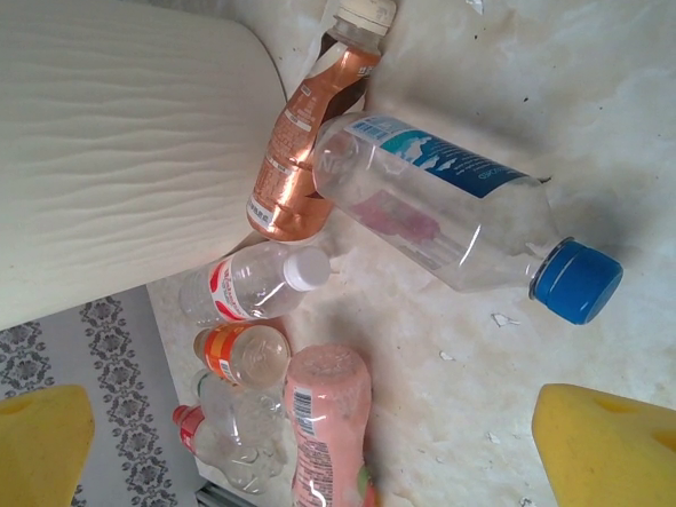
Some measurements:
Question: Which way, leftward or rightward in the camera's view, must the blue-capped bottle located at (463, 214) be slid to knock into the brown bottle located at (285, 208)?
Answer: leftward

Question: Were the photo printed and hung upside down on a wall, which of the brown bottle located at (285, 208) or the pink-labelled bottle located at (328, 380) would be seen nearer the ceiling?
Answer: the pink-labelled bottle

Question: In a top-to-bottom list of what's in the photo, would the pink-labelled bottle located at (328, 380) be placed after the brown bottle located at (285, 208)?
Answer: yes

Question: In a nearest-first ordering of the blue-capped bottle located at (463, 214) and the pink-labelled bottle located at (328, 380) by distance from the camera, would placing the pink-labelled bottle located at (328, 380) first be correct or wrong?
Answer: wrong

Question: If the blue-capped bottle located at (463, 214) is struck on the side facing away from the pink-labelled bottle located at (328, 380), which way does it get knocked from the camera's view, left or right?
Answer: left

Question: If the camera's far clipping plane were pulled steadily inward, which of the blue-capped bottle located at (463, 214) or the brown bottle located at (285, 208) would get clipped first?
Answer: the brown bottle

